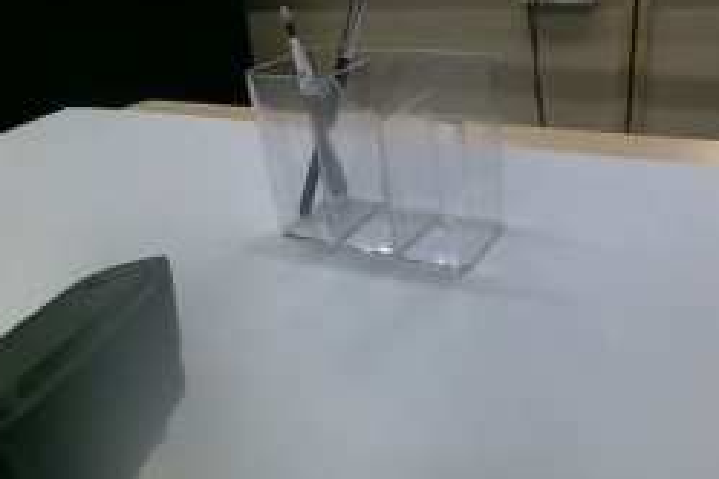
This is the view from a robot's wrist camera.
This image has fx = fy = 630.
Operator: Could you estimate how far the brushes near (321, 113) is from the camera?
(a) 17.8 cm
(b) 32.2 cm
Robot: b
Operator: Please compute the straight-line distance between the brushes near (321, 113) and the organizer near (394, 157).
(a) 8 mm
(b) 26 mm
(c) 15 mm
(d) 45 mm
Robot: d
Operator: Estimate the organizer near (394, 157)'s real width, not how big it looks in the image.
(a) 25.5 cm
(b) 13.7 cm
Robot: b
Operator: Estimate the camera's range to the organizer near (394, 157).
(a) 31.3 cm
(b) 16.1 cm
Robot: a
